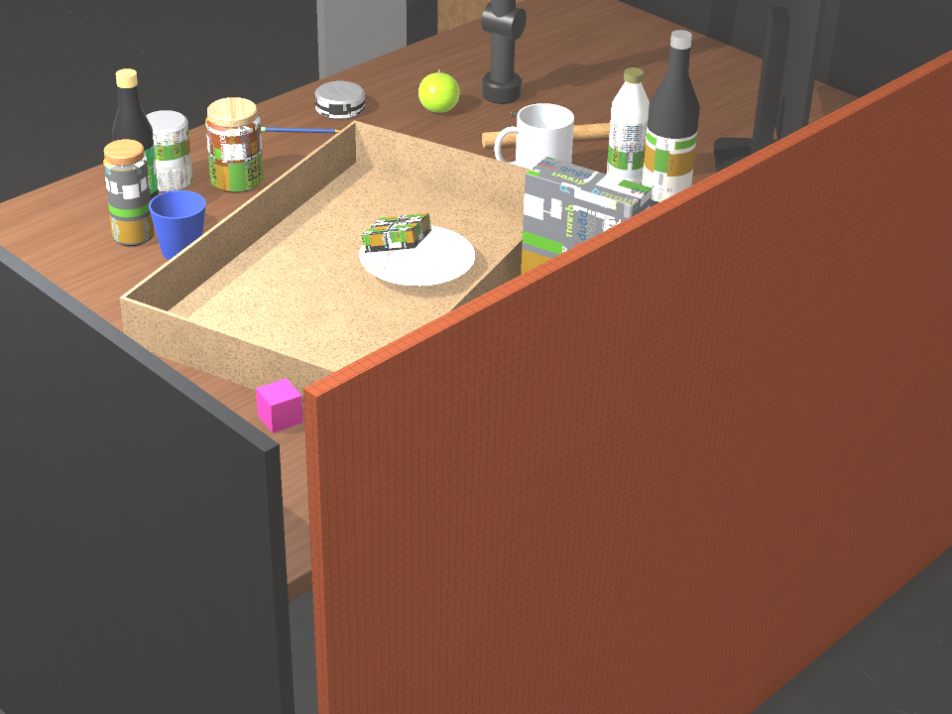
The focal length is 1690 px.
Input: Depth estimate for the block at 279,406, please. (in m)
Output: Around 2.14 metres.
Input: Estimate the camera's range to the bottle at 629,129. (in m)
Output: Around 2.64 metres.
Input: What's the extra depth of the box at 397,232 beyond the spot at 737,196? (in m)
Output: Around 0.35 metres.
